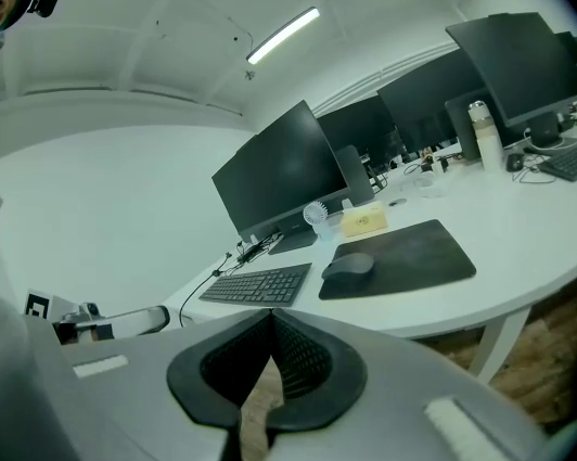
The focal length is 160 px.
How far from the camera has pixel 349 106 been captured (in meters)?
0.724

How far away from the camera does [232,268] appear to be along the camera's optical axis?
0.703m

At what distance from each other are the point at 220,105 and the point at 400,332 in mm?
4026

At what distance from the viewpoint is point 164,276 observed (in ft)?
4.163

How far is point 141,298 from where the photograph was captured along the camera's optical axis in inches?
40.94

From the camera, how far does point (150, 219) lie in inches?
50.92

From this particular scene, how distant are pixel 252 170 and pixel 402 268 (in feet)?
1.849

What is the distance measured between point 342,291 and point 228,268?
0.605 metres

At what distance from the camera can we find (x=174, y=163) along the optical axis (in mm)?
1656

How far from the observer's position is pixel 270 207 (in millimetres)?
623

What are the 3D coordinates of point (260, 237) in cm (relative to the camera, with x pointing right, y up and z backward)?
(-16.3, -3.9, -95.5)

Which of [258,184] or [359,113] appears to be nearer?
[258,184]

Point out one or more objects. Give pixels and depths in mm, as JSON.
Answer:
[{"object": "mouse", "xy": [350, 265], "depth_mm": 292}]

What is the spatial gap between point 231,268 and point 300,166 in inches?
20.81

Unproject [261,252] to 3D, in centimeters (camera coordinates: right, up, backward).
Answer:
(-12.1, -10.0, -73.8)

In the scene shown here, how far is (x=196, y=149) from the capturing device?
1.996 m

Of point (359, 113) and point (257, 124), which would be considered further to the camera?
point (257, 124)

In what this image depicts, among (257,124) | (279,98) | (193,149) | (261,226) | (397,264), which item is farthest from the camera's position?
(257,124)
